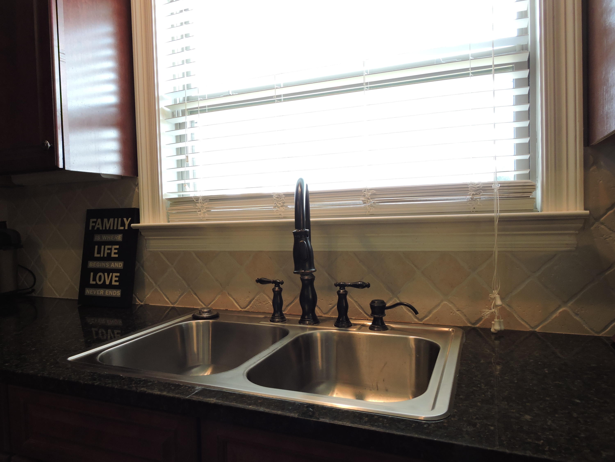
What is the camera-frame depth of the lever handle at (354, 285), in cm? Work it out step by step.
Opposite edges: (334, 286), (370, 284)
Actual size parallel to the image plane: about 9.7 cm
Size in the image = sqrt((370 - 334)^2 + (286 - 284)^2) = 36 px
Focal length: about 430 px
Distance from the camera = focal length * actual size / size in the image = 430 * 9.7 / 36 = 115.9 cm
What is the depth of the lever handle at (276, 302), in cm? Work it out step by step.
Opposite edges: (269, 279), (272, 322)
Actual size parallel to the image plane: about 12.9 cm
Size in the image = sqrt((272 - 269)^2 + (322 - 279)^2) = 43 px
Distance from the camera = focal length * actual size / size in the image = 430 * 12.9 / 43 = 129.0 cm
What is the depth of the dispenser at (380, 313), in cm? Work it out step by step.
Opposite edges: (370, 312), (418, 313)
Actual size parallel to the image plane: about 12.4 cm
Size in the image = sqrt((418 - 370)^2 + (313 - 312)^2) = 48 px
Distance from the camera = focal length * actual size / size in the image = 430 * 12.4 / 48 = 111.1 cm
